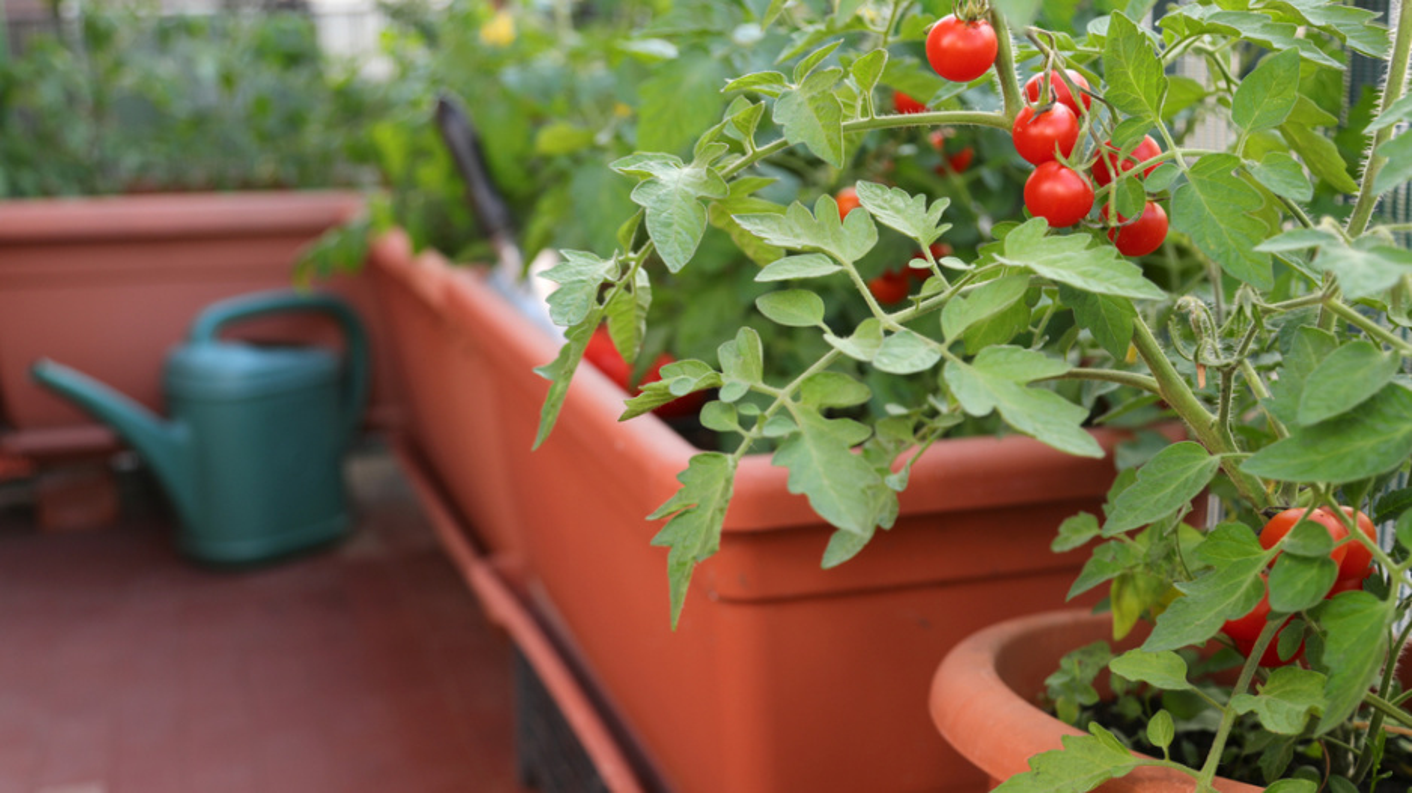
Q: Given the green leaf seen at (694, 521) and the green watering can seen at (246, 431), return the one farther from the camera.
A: green watering can
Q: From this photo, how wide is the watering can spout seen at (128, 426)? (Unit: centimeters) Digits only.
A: 3.6
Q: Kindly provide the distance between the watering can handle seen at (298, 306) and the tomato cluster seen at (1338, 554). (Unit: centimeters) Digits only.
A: 139.7
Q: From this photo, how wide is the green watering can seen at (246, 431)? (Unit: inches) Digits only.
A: 12.8
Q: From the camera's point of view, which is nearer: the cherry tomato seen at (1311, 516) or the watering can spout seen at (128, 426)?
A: cherry tomato
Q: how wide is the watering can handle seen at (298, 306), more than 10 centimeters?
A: Yes
